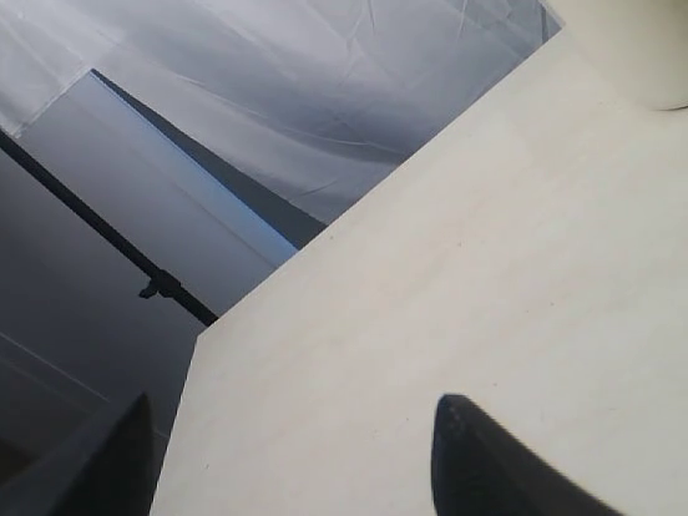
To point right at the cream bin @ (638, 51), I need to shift 21.0 centimeters right and 6.5 centimeters up.
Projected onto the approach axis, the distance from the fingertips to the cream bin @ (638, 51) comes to 29.6 centimeters.
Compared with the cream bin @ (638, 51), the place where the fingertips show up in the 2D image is lower.
